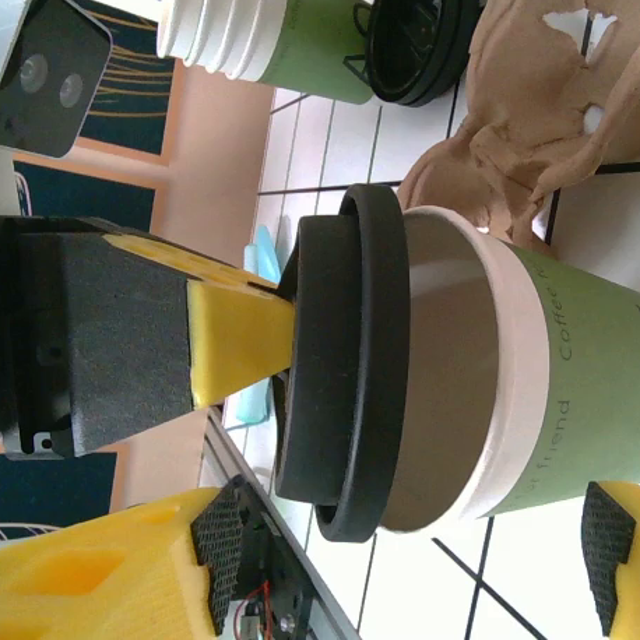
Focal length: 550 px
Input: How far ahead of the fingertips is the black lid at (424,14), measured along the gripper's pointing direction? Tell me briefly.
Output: 31.2 cm.
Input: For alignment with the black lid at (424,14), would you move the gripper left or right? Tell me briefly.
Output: Right, no doubt.
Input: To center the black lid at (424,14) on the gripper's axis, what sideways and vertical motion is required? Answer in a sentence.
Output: Go 1.3 cm to the right and 8.5 cm up.
